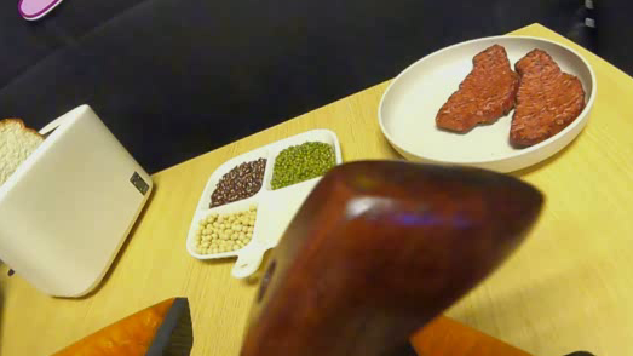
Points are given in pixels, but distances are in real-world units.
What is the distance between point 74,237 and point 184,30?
350mm

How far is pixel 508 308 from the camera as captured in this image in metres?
0.184

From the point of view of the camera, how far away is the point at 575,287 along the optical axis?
0.170m

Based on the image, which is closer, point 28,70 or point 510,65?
point 510,65

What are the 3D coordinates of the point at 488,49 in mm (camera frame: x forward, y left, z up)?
(347, -179, 141)

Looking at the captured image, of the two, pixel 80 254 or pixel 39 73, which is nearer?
pixel 80 254

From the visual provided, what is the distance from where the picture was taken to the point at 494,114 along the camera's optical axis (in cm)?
29.0

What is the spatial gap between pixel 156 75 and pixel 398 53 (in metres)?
0.367

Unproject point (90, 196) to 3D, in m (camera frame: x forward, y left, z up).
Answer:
(0.385, 0.253, -0.031)

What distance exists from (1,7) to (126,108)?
0.306 meters

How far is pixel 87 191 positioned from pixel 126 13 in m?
0.297

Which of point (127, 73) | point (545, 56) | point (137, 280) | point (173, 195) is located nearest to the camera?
point (545, 56)

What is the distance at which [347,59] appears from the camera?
54.1 centimetres

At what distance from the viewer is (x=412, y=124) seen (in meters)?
0.339

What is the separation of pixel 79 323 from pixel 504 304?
0.390 m

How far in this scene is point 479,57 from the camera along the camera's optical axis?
0.347 meters

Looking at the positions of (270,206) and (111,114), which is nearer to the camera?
(270,206)

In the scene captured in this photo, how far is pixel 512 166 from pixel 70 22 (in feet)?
1.976

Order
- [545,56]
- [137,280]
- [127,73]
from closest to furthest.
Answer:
[545,56]
[137,280]
[127,73]

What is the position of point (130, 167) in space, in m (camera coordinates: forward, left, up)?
(0.455, 0.237, 0.010)

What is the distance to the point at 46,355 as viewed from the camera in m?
0.304

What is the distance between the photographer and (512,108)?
29.2cm

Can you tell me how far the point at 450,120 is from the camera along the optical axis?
1.020 ft
